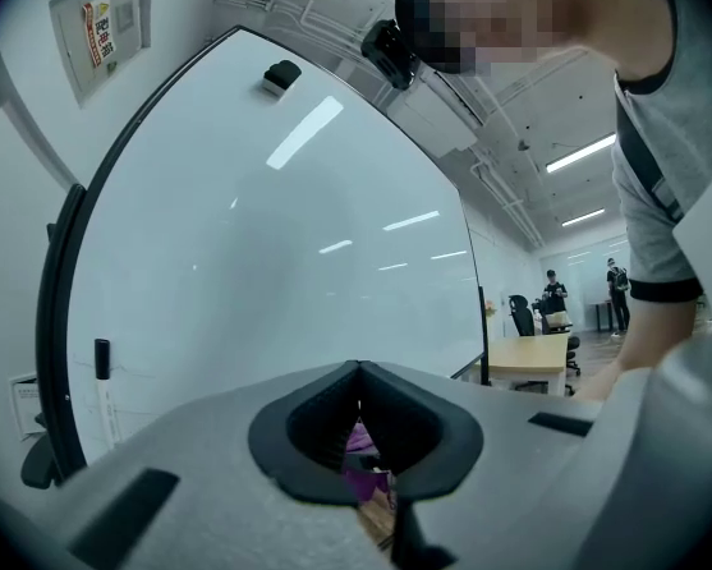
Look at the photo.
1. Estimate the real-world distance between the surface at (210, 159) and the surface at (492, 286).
Approx. 334 cm.
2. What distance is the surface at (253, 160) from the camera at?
Approx. 24 cm.
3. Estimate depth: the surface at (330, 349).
Approx. 29 cm.
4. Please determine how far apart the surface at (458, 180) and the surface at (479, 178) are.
Approx. 40 cm.
